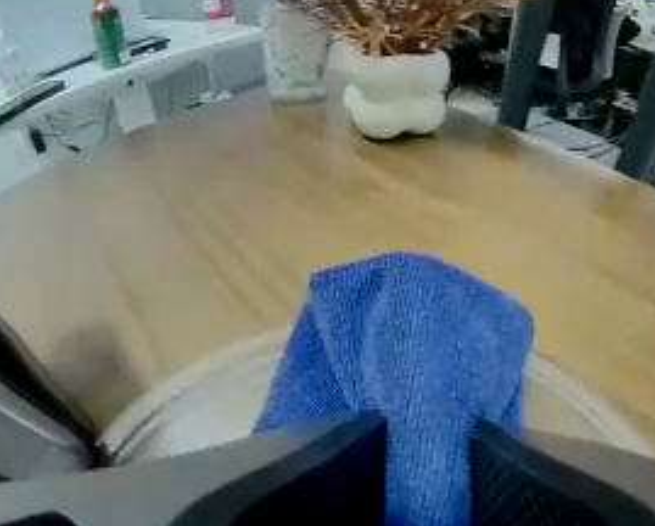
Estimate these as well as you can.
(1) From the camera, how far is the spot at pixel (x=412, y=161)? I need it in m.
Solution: around 0.312m
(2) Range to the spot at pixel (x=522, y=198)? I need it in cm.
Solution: around 25.9cm
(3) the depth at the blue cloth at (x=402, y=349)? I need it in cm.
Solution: around 11.1cm
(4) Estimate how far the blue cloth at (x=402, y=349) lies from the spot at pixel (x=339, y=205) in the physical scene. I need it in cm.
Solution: around 17.8cm
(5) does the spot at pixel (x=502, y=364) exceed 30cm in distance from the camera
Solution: no
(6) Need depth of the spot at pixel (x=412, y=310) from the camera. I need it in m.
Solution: around 0.115m
